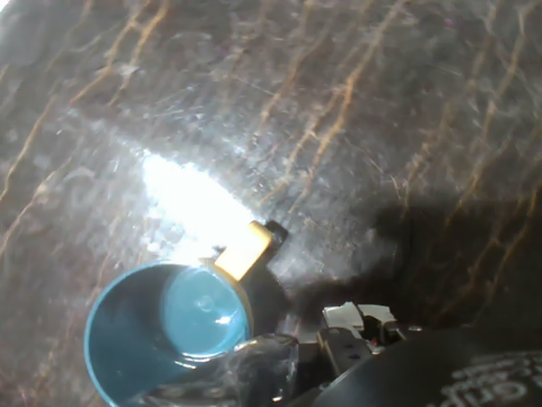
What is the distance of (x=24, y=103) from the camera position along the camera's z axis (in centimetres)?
35.9

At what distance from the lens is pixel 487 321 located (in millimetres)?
352

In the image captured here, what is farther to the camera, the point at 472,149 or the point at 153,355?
the point at 472,149

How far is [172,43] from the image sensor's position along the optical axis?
1.179ft

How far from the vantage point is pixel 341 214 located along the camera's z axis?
354 millimetres

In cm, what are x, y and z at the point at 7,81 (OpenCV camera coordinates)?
(-18.4, -8.5, 35.9)

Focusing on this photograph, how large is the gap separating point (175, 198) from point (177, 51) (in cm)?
10.3

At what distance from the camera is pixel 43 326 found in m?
0.36

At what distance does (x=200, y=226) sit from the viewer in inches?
14.00

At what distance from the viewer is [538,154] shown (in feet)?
1.16

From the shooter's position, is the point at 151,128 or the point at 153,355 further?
the point at 151,128

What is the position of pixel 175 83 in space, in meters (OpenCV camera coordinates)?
(-0.067, -0.084, 0.359)

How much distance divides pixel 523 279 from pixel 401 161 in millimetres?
116

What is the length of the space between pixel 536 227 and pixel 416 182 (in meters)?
0.09

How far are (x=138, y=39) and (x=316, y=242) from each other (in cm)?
18.9

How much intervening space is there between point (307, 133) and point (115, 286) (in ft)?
0.56

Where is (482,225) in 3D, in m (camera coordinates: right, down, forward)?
(0.145, 0.015, 0.353)

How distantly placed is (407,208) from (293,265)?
88mm

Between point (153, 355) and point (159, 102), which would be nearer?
point (153, 355)

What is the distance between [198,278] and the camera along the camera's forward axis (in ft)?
1.16

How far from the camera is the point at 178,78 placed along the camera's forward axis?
1.177 feet
